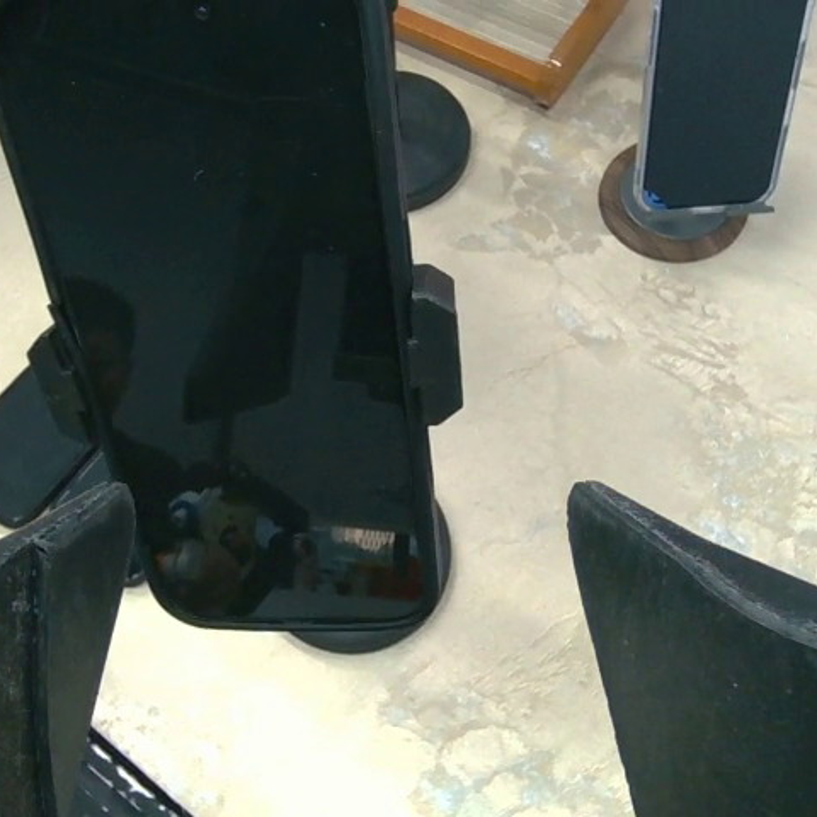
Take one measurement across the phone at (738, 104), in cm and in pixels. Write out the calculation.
Actual size ≈ 7.5 cm
Edges: (647, 94), (789, 111)
Size in the image = √((789 - 647)² + (111 - 94)²) = 143 px
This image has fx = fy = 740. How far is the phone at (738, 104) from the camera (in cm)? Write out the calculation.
Distance = focal length · actual size / size in the image = 740 · 7.5 / 143 = 38.8 cm
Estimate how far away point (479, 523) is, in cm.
42.3
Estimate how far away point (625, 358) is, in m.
0.447
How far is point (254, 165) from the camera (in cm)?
13.5
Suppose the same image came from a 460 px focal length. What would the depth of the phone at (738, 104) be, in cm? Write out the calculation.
Distance = focal length · actual size / size in the image = 460 · 7.5 / 143 = 24.1 cm
